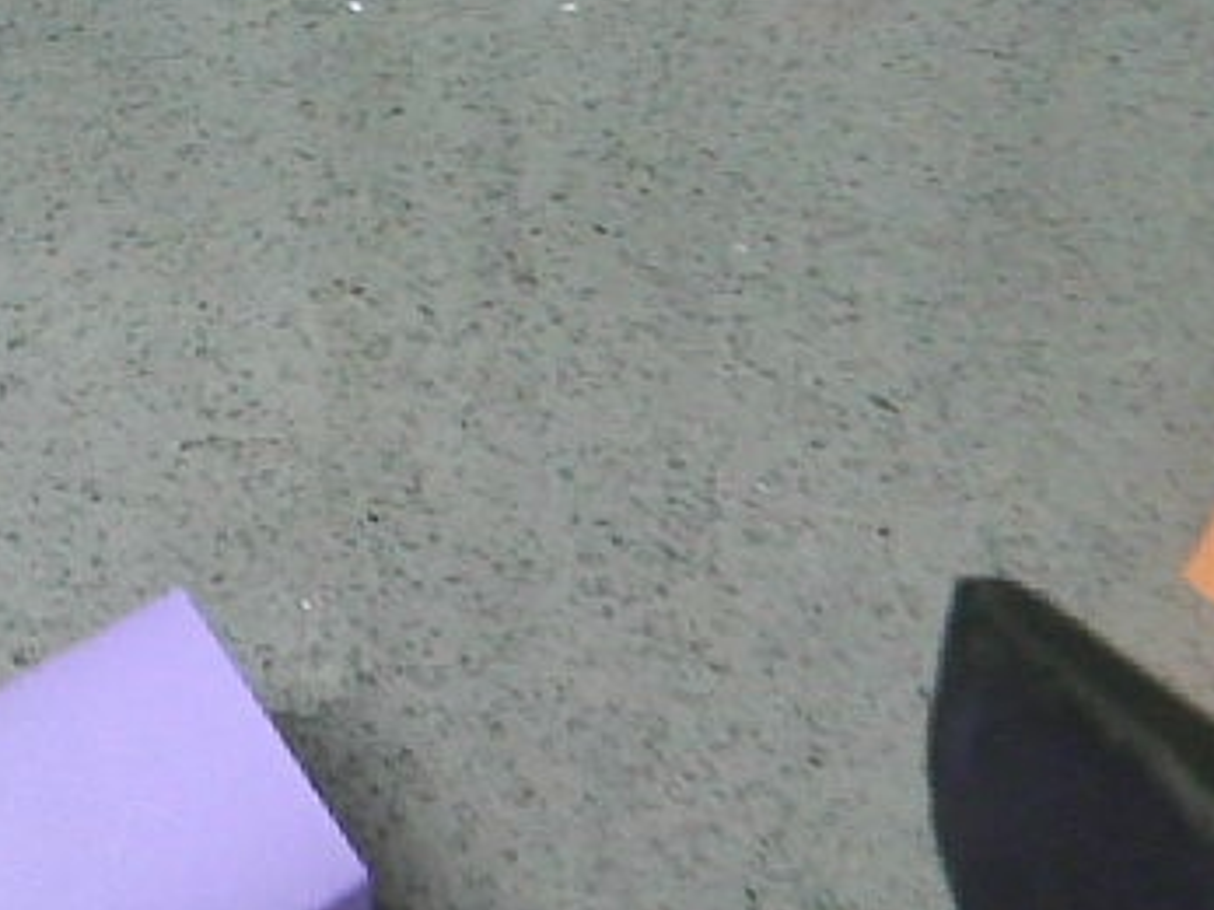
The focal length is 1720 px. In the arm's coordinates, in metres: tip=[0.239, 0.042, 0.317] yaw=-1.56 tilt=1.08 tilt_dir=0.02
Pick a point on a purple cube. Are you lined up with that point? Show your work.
Purple cube: at (131, 876)
Spot straight below the gripper: below the picture
Gap right in the picture ~ -0.048 m
Gap up in the picture ~ 0.049 m
Picture right, in the arm's axes = (cos(yaw), sin(yaw)) = (cos(-1.56), sin(-1.56)) = (0.011, -1.000)
Picture up, in the arm's axes = (-sin(yaw), cos(yaw)) = (1.000, 0.011)
Move = gap right * picture right + gap up * picture up = -0.048 * (0.011, -1.000) + 0.049 * (1.000, 0.011) = (0.048, 0.049) m
New position = tip + move = (0.239, 0.042) + (0.048, 0.049) = (0.287, 0.091) m
Length of the move = sqrt(0.048**2 + 0.049**2) = 0.069 m
Lined up (within 0.02 m)? 0.069 >= 0.02, so no
